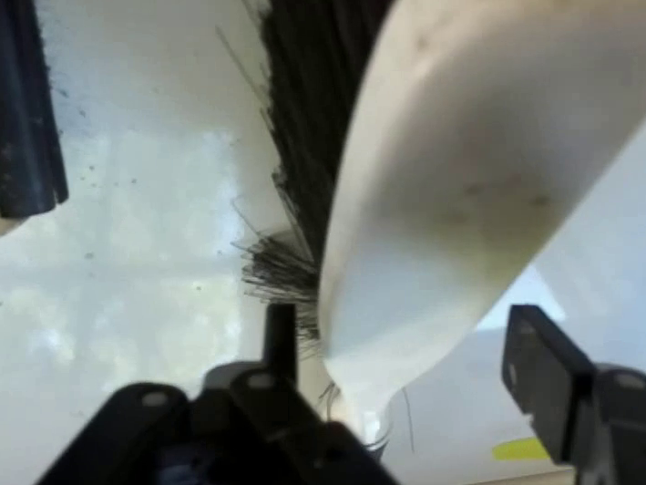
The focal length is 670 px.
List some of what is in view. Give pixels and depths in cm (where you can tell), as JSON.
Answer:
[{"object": "washer", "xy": [128, 324], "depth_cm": 22.7}, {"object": "brush", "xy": [483, 140]}]

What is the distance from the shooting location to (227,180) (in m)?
0.19

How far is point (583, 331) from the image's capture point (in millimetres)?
272

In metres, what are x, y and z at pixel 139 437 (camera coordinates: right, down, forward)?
(-0.029, 0.031, 0.102)

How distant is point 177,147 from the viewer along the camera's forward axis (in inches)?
7.27

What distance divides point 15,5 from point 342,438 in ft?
0.39

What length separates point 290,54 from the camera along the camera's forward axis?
0.531ft

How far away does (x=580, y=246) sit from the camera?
0.24 metres

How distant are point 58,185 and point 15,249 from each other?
3.1 cm

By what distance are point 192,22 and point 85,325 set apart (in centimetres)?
11.4

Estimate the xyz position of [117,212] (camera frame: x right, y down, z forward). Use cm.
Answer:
(-6.1, -0.9, 19.5)

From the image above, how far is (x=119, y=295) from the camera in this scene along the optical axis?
218 millimetres

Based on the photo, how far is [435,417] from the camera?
0.30 m

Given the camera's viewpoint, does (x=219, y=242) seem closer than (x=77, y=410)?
Yes

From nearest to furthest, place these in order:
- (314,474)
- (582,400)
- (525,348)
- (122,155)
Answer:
(314,474) < (582,400) < (525,348) < (122,155)

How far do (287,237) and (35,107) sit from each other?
0.08 m

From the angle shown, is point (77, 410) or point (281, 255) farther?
point (77, 410)

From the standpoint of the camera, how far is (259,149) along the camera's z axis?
19.0cm
